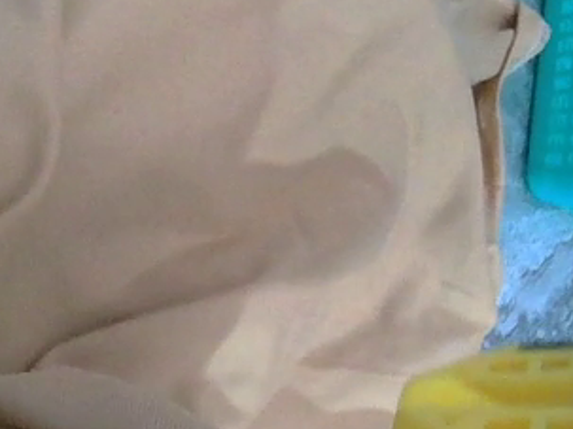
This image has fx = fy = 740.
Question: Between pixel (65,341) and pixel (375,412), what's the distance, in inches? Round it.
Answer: They're about 6 in apart.

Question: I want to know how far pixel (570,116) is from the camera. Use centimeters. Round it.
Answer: It's 42 cm away.

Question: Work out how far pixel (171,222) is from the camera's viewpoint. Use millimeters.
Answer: About 223 mm.

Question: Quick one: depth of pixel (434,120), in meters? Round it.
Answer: About 0.32 m.

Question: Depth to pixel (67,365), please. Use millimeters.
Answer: Maybe 192 mm.

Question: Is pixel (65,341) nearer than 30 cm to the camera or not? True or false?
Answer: true

